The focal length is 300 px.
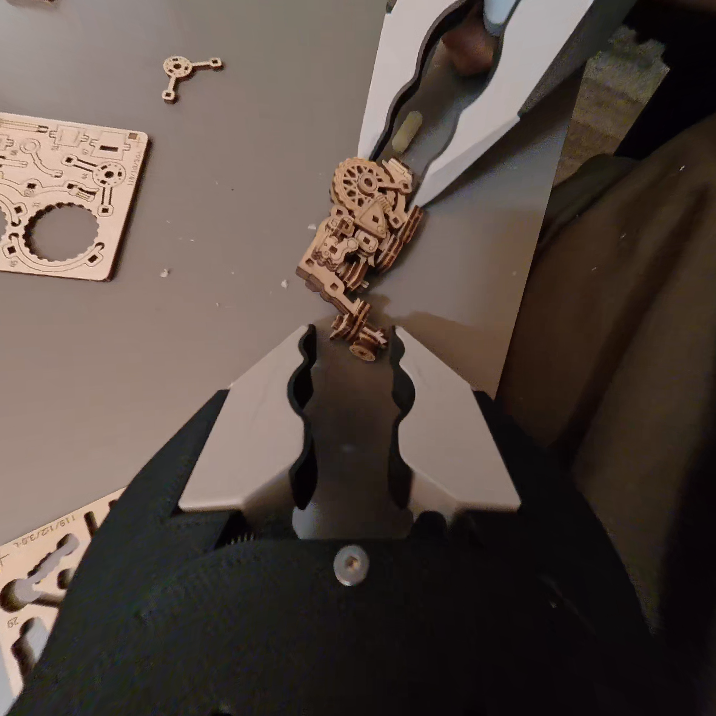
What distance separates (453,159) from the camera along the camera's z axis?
0.151 metres

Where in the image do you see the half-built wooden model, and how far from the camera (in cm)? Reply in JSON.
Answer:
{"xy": [361, 234], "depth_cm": 14.1}

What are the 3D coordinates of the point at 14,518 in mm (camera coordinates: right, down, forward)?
(-142, 66, 125)

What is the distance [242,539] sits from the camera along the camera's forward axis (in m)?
0.063

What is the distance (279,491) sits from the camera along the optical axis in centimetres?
6.6

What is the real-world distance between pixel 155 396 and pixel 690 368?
210 mm

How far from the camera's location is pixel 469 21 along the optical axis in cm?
16.6

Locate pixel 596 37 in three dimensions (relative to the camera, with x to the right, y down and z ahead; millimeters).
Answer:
(96, -129, 123)

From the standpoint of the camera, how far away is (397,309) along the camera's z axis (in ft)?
0.540

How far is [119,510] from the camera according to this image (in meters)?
0.061

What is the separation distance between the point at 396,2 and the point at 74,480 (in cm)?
24.7

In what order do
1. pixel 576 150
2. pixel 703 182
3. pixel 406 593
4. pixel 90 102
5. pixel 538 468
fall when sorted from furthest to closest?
pixel 576 150, pixel 90 102, pixel 703 182, pixel 538 468, pixel 406 593

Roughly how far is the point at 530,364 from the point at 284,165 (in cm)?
17.7

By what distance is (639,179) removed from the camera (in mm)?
162

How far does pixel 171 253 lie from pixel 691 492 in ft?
0.759

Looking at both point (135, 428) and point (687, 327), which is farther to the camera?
point (135, 428)

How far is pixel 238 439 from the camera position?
7.7 centimetres

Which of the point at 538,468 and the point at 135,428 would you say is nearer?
the point at 538,468
